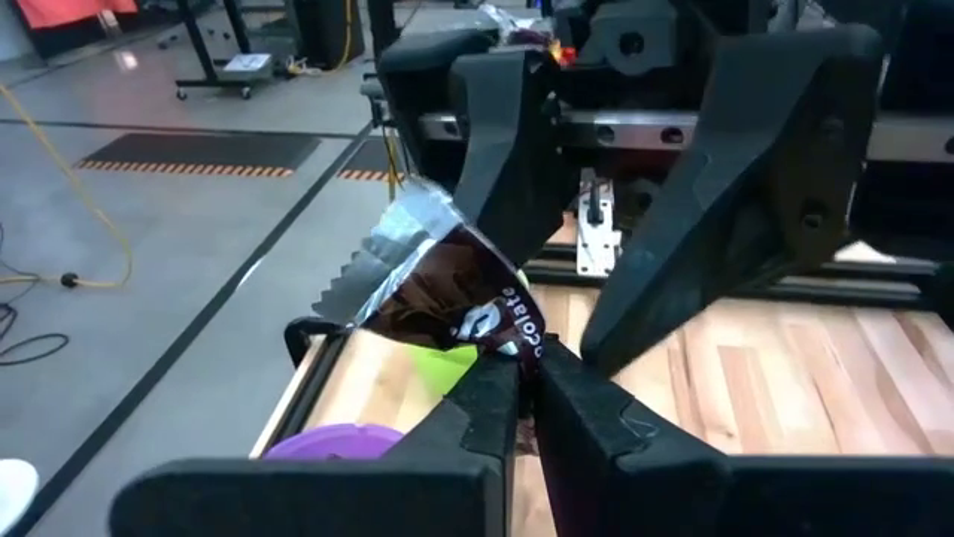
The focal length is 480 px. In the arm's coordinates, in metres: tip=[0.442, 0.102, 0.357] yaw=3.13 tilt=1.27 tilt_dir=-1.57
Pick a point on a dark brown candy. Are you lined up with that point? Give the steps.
Dark brown candy: pixel (446, 291)
Going straight down, the gripper lands at: (525, 357)
Gap right in the picture ≈ -0.015 m
Gap up in the picture ≈ -0.008 m (measured in the arm's xy plane; from this camera angle, the point appears above the landing spot)
Picture right, in the arm's axes = (cos(yaw), sin(yaw)) = (cos(3.13), sin(3.13)) = (-1.000, 0.012)
Picture up, in the arm's axes = (-sin(yaw), cos(yaw)) = (-0.012, -1.000)
Move = gap right · picture right + gap up · picture up = -0.015 · (-1.000, 0.012) + (-0.008) · (-0.012, -1.000) = (0.015, 0.008) m
Goal = tip + move = (0.442, 0.102) + (0.015, 0.008) = (0.457, 0.110) m
Length of the move = √(0.015² + 0.008²) = 0.017 m
Lined up (within 0.02 m)? 0.017 < 0.02, so yes
